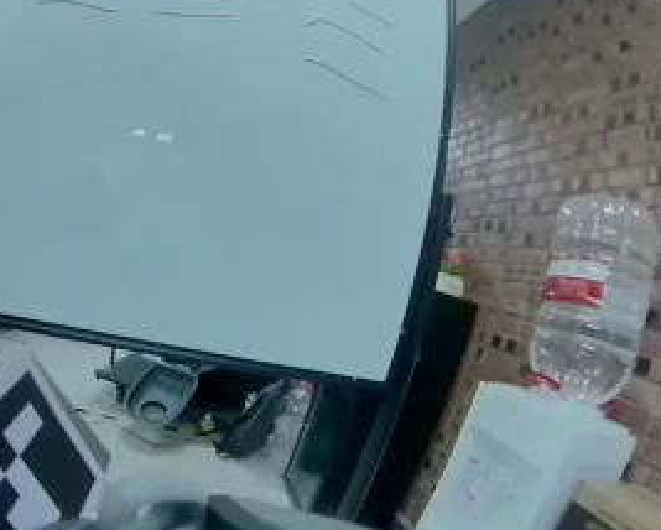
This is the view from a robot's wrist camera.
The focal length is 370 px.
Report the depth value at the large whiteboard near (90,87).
38.9 cm
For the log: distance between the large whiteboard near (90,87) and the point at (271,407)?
164.2 cm
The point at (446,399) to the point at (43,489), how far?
159.7 cm
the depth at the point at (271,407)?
174.4 cm
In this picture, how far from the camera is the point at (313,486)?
140.5 cm
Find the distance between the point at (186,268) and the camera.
45.5 cm
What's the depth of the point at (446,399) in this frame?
150.6 cm
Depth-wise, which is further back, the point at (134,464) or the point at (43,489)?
the point at (134,464)
